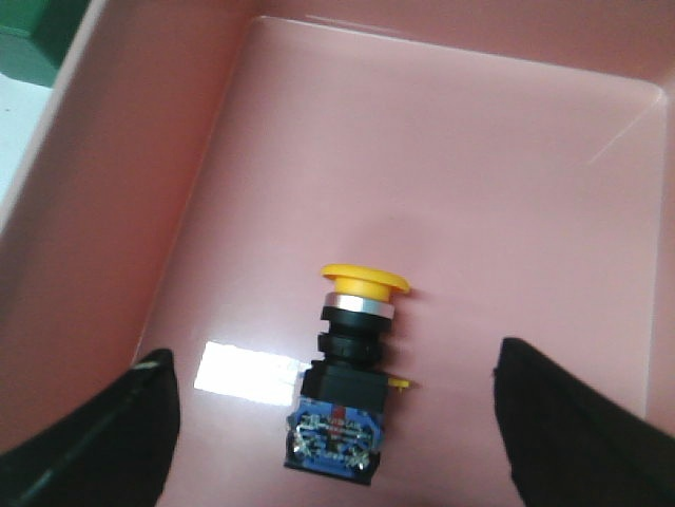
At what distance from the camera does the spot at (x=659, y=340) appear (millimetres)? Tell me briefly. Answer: Looking through the camera, the spot at (x=659, y=340) is about 223 millimetres away.
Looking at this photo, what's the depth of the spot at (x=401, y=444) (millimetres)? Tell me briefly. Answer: The z-distance from the camera to the spot at (x=401, y=444) is 222 millimetres.
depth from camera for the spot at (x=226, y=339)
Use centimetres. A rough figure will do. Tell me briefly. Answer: The spot at (x=226, y=339) lies at roughly 24 centimetres from the camera.
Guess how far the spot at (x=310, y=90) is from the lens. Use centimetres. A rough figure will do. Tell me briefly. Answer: From where the picture was taken, the spot at (x=310, y=90) is about 27 centimetres away.
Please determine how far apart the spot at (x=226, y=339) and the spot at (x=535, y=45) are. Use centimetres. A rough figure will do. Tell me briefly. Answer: The estimated distance from the spot at (x=535, y=45) to the spot at (x=226, y=339) is 20 centimetres.
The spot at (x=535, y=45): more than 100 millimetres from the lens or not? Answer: yes
